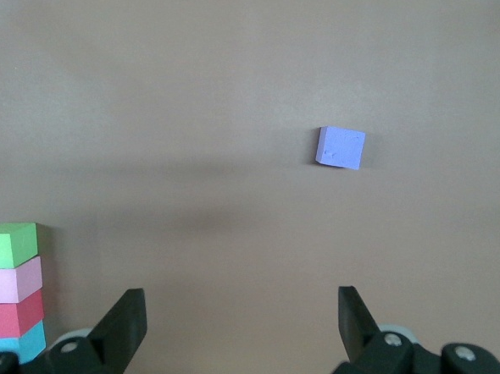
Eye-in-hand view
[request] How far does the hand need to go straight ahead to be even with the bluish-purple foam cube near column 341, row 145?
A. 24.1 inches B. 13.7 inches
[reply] B
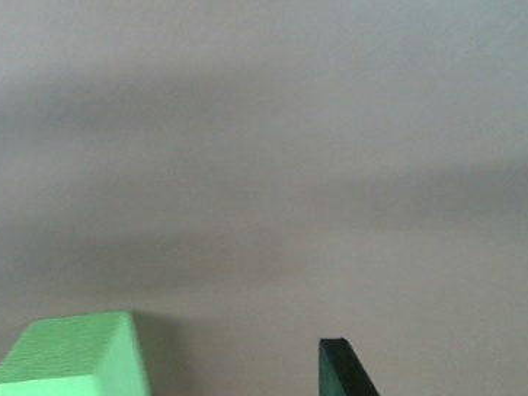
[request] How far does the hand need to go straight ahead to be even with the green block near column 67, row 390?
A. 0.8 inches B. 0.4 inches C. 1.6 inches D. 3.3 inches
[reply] D
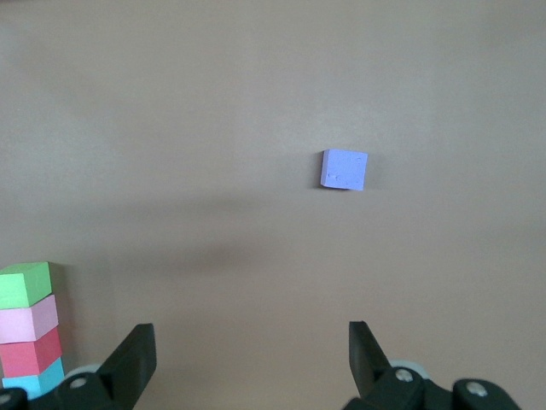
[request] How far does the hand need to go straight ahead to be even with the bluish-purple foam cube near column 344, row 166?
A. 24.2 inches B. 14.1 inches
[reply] B
